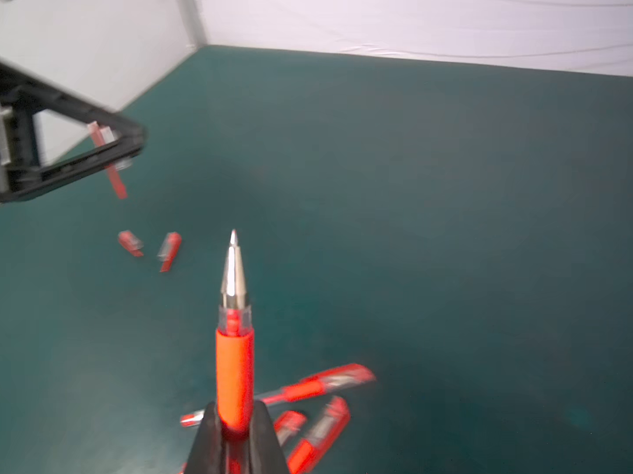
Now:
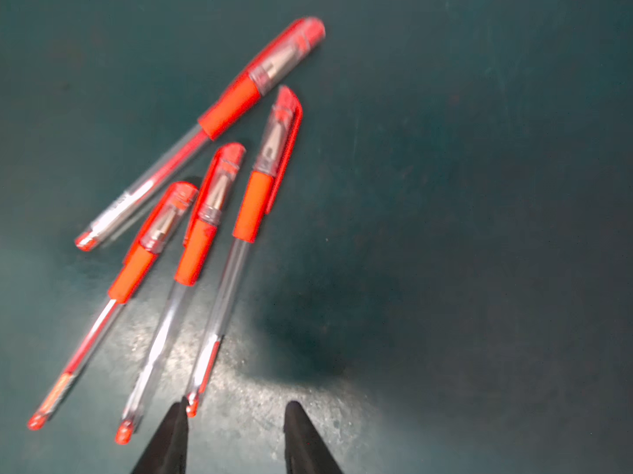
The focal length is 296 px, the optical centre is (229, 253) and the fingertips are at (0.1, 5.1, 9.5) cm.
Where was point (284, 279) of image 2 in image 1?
out of view
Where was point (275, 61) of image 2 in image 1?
[338, 379]
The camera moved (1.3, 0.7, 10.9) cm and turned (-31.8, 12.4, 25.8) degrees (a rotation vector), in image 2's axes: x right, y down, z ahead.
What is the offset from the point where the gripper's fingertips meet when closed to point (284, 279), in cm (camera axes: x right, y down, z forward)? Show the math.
In image 1: out of view, so can't triangulate
Depth by eye ≈ 14.0 cm
Right of the camera = (x - centre x) × depth / focal length = (284 - 229) × 14.0 / 296 = 2.6 cm
Down from the camera = (y - centre y) × depth / focal length = (279 - 253) × 14.0 / 296 = 1.2 cm
Offset = (right, down, depth) - fingertips = (2.6, 1.2, 14.0) - (0.1, 5.1, 9.5) = (2.5, -3.9, 4.5) cm
Between the fingers? no
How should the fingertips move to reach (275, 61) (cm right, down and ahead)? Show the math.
In image 1: (338, 379)
Lens distortion: small, but non-square pixels can throw off triangulation
Depth by eye ≈ 13.2 cm
Right of the camera ≈ 2.0 cm
Down from the camera ≈ -8.0 cm
Offset = (right, down, depth) - fingertips = (2.0, -8.0, 13.2) - (0.1, 5.1, 9.5) = (1.9, -13.1, 3.7) cm
Between the fingers? no
